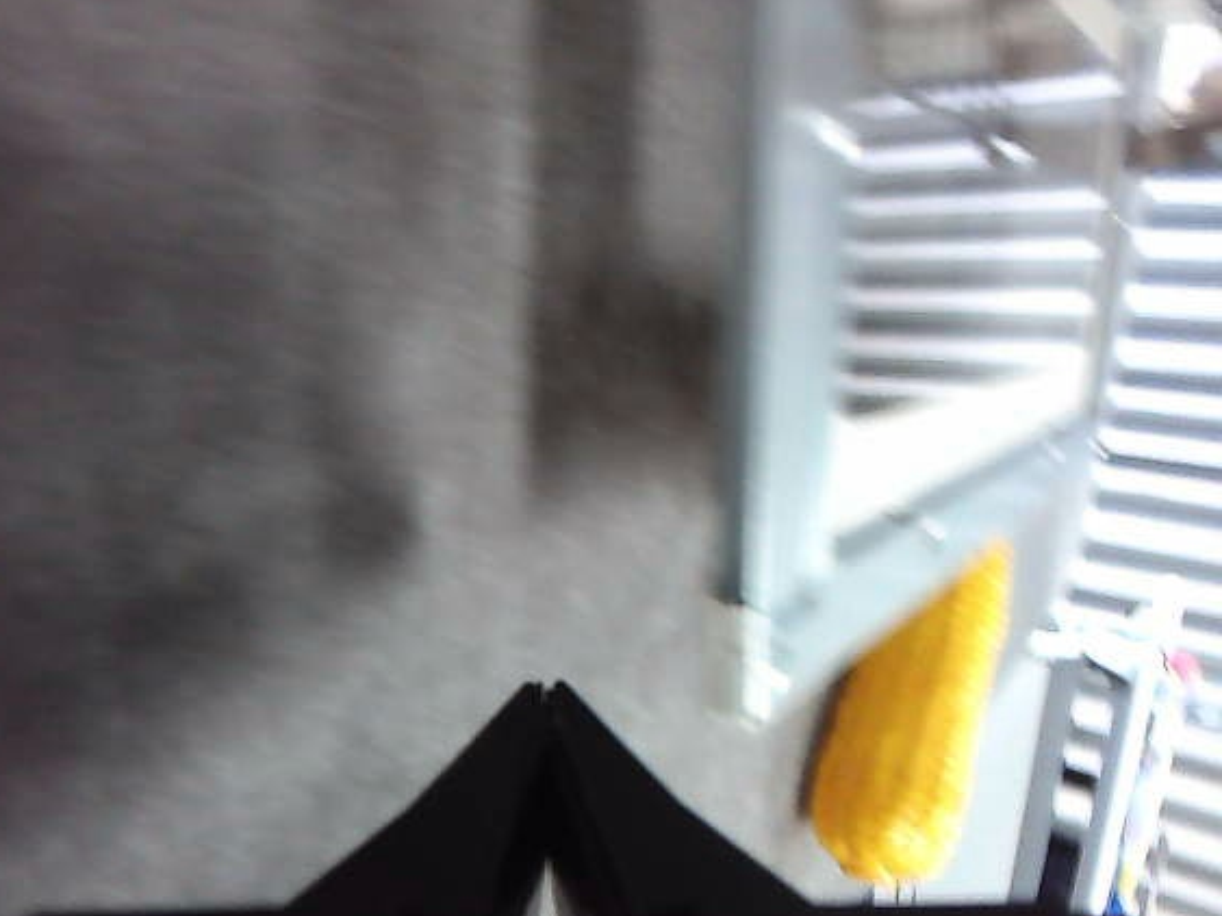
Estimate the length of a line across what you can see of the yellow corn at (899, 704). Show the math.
Physical span ≈ 4.2 cm
Edges: (843, 692), (980, 722)
Apparent span = sqrt((980 - 843)^2 + (722 - 692)^2) = 140 px
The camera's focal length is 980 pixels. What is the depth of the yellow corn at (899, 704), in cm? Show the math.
Distance = focal length * physical span / apparent span = 980 * 4.2 / 140 = 29.4 cm
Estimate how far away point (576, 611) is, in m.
0.190
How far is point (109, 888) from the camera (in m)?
0.120
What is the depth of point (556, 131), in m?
0.157
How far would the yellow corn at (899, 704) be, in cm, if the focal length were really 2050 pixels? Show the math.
Distance = focal length * physical span / apparent span = 2050 * 4.2 / 140 = 61.5 cm
